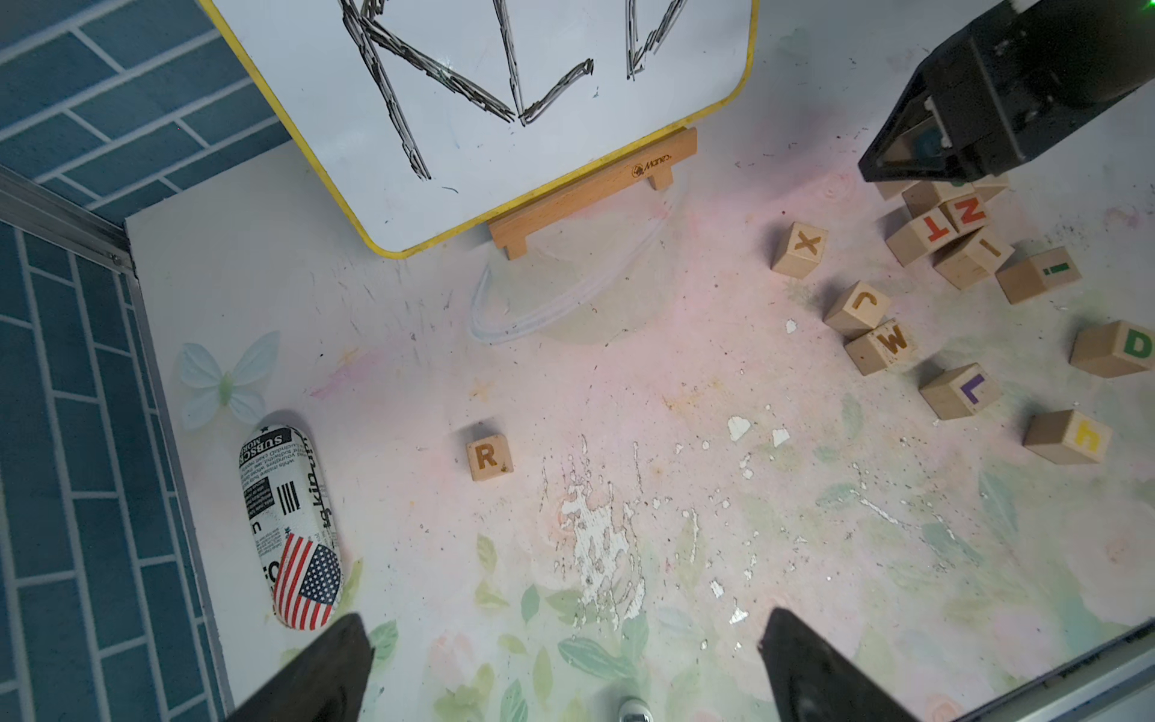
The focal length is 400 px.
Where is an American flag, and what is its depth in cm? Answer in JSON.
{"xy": [307, 588], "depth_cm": 32.0}
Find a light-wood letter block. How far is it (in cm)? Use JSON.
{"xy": [491, 462], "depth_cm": 32.9}
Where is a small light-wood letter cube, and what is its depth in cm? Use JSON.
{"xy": [860, 307], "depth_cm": 33.1}
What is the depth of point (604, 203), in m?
0.39
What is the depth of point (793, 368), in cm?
35.4
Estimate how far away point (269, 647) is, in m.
0.35
